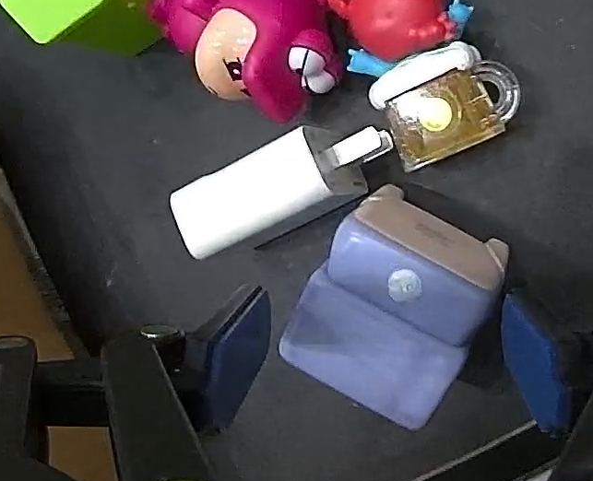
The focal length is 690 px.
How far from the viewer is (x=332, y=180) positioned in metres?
0.179

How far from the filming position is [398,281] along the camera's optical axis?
0.159 m

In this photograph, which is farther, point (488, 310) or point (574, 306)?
point (574, 306)

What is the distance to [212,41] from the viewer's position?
0.619ft

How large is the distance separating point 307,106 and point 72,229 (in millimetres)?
109

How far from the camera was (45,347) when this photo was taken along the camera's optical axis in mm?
225

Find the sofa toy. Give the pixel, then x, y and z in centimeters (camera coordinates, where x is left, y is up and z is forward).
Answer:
(397, 321), at (-2.4, -1.9, 16.3)

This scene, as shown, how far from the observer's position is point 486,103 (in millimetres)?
173

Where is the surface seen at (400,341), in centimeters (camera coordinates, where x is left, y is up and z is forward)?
(-2.4, -2.4, 16.3)

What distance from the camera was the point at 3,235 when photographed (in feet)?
0.776

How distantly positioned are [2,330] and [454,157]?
15.4cm

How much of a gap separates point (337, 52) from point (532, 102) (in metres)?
0.059

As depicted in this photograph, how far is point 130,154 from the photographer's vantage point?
0.242 metres

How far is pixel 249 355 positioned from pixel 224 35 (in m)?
0.101

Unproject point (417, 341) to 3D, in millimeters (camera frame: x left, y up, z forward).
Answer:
(-28, -24, 161)

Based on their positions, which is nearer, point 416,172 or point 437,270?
point 437,270

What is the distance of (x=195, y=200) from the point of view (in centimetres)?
18.9

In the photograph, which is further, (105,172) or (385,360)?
(105,172)
